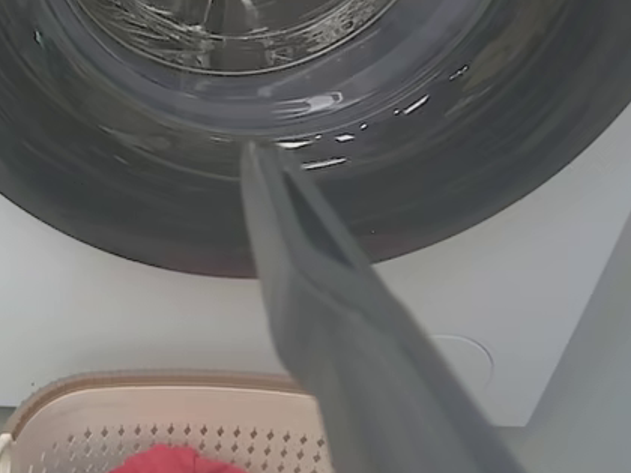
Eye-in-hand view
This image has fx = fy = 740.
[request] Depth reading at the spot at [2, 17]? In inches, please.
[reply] approximately 16.2 inches
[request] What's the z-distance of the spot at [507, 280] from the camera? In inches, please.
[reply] approximately 25.4 inches
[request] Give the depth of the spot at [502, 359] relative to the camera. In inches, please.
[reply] approximately 27.8 inches
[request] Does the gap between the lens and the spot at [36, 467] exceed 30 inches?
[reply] no
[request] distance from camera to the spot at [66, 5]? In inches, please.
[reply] approximately 18.2 inches
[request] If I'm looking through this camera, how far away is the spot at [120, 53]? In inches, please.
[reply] approximately 19.5 inches
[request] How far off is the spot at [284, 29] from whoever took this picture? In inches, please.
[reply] approximately 20.5 inches
